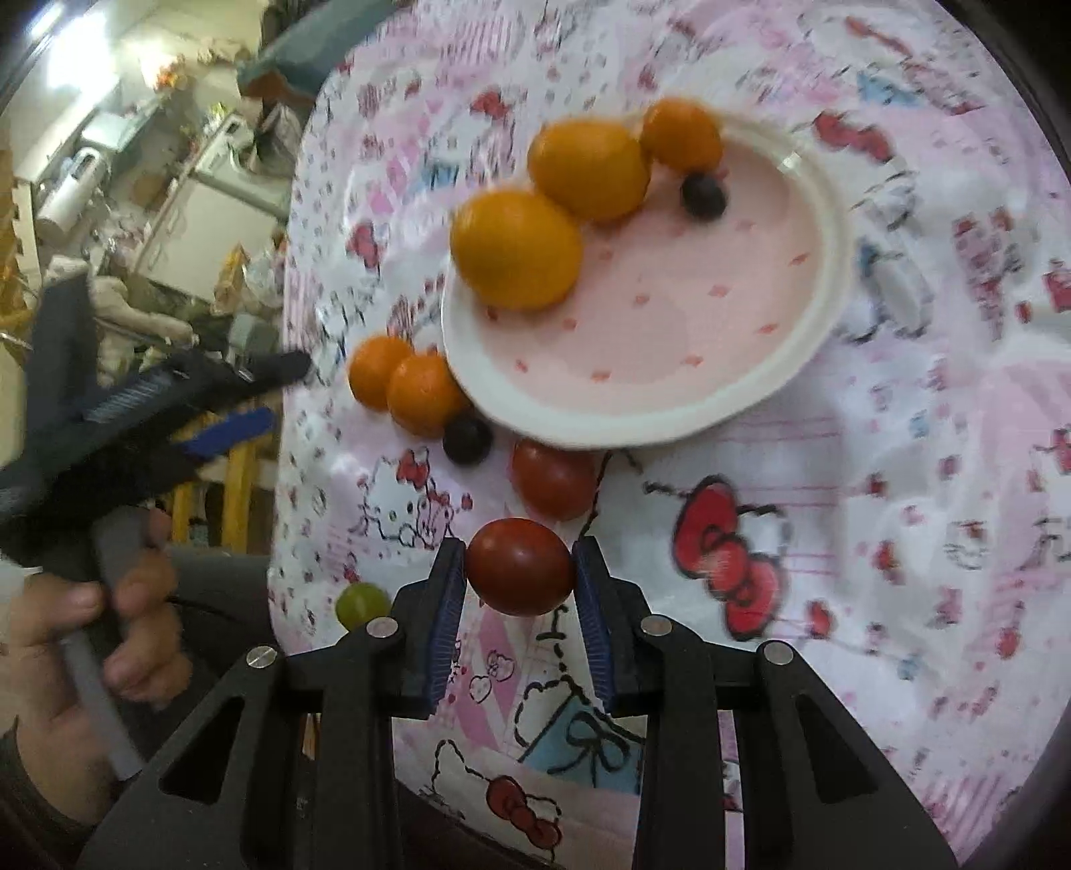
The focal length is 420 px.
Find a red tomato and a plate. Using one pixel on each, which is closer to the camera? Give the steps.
Red tomato: pixel (519, 566), depth ≈ 11.0 cm
Plate: pixel (686, 318), depth ≈ 15.7 cm
Comparison: 11.0 < 15.7
Closer to the camera: red tomato
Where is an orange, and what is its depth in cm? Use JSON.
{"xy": [682, 134], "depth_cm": 13.6}
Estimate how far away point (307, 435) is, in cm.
26.1
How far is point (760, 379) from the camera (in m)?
0.116
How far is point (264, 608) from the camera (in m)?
0.281
